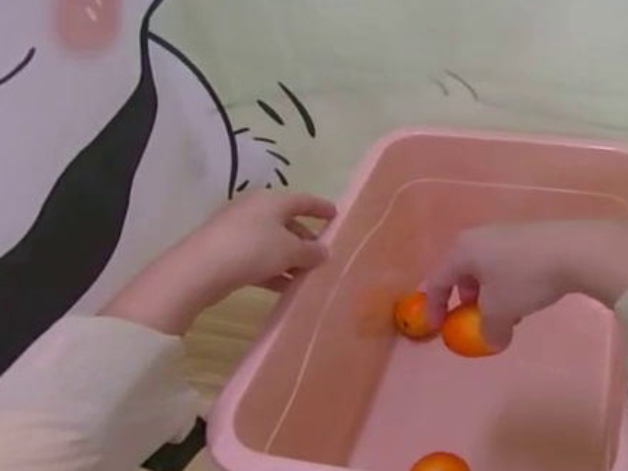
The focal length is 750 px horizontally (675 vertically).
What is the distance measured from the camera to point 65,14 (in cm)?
55.6

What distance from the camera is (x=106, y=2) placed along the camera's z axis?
59.0 centimetres

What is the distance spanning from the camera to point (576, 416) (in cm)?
58.4

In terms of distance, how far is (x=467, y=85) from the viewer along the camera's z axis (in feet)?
2.007

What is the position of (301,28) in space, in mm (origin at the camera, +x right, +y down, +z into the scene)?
(-12, -190, 638)

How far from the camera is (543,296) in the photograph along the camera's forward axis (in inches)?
14.26

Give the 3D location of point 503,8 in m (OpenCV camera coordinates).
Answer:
(0.136, -0.189, 0.539)

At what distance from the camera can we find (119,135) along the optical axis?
635 mm

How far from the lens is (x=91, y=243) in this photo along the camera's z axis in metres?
0.613

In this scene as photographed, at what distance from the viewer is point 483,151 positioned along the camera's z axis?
594 mm

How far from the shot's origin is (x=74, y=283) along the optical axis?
1.958 feet
